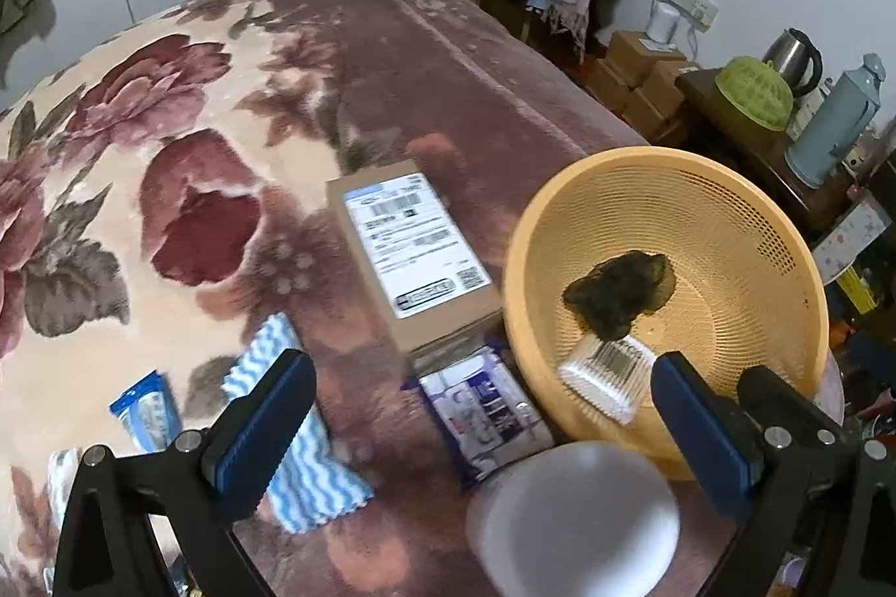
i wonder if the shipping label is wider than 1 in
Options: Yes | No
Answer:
Yes
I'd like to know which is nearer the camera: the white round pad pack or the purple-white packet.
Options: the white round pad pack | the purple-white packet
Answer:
the white round pad pack
